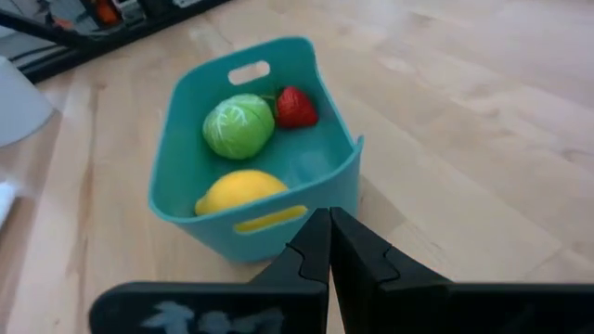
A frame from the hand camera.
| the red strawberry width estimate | 3.0 centimeters |
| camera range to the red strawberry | 22.5 centimeters |
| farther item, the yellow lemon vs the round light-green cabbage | the round light-green cabbage |
